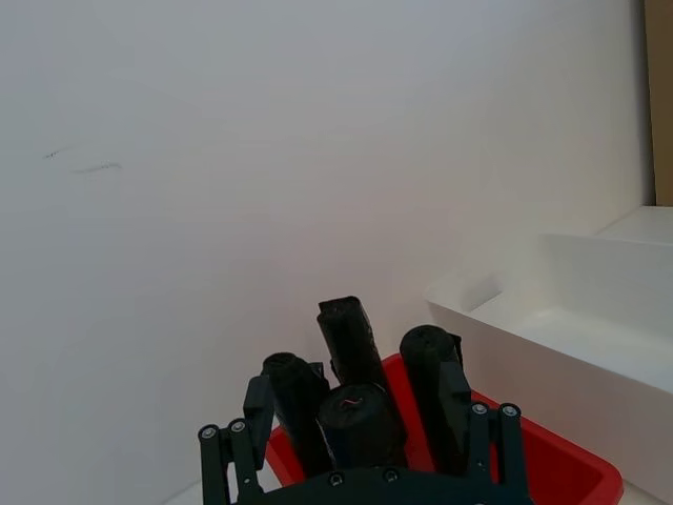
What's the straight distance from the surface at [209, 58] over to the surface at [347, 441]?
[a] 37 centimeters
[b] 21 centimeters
a
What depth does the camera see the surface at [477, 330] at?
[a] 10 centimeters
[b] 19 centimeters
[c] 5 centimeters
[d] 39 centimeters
d
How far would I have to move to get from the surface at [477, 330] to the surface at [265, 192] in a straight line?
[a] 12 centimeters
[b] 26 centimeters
b
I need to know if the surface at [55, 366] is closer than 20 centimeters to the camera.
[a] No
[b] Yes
a
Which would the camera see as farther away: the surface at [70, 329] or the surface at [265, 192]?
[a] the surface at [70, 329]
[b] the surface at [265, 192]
b
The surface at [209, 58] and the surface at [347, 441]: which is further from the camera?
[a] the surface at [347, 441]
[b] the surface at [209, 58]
b
